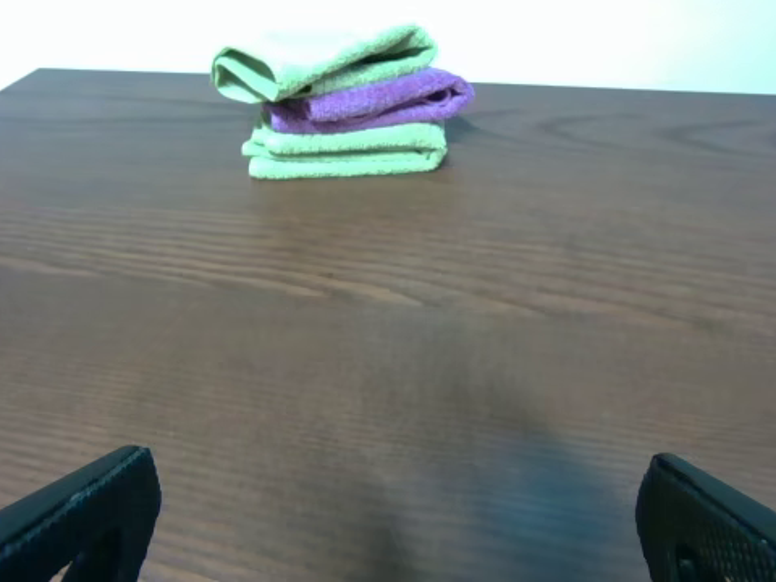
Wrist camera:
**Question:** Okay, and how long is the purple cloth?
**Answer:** 162 mm

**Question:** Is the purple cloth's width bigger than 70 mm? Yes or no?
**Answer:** no

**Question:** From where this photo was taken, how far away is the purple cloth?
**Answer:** 413 mm

